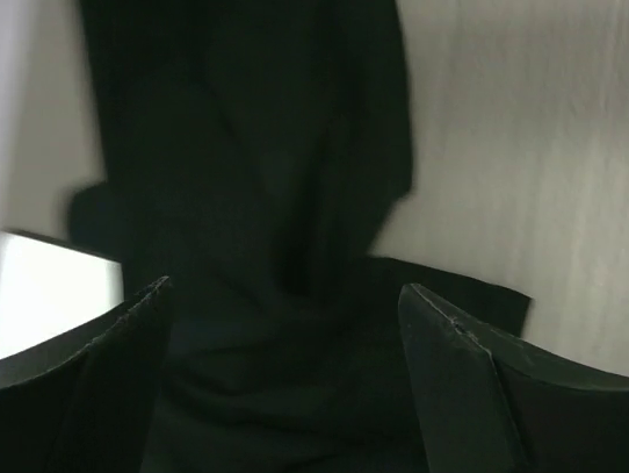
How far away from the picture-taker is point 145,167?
34.7 cm

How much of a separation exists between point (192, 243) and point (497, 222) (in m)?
0.199

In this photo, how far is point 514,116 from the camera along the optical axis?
25.3cm

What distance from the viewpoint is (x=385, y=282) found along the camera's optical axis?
276 millimetres

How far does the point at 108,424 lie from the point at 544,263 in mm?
226

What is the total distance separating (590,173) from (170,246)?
0.270 m

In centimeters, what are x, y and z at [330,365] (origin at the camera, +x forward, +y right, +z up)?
(28.0, 0.9, -7.9)

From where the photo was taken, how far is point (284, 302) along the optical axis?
0.289m

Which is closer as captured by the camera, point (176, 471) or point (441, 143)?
point (441, 143)

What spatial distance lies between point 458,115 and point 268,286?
0.155 m

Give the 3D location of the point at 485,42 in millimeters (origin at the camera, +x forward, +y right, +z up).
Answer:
(261, 98, 111)

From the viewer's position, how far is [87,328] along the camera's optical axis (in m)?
0.100

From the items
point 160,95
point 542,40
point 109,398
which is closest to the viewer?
point 109,398

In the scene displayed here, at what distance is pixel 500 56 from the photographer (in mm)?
257

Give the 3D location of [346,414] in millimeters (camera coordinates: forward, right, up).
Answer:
(274, 19, -106)

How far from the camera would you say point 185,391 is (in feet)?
1.026

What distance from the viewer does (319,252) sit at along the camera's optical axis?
0.291 meters

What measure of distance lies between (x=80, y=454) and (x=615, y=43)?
0.944ft

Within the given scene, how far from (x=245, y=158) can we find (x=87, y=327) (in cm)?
21.7

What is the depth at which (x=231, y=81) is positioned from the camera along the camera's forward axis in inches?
12.34

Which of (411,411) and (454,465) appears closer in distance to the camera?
(454,465)

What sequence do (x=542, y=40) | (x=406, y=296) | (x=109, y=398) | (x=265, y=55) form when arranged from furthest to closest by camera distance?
1. (x=265, y=55)
2. (x=542, y=40)
3. (x=406, y=296)
4. (x=109, y=398)

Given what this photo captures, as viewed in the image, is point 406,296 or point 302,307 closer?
point 406,296
